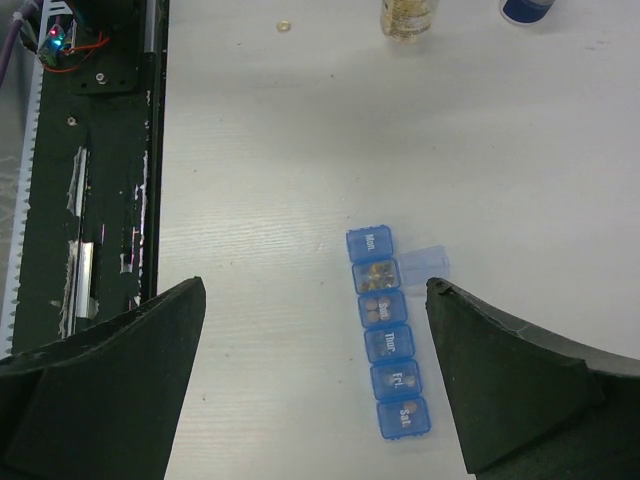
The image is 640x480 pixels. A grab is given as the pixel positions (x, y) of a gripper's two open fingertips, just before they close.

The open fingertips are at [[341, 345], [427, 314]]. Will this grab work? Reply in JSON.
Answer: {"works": true}

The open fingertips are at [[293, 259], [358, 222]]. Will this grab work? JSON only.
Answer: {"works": false, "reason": "slips"}

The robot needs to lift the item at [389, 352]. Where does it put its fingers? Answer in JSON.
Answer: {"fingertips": [[349, 332], [418, 321]]}

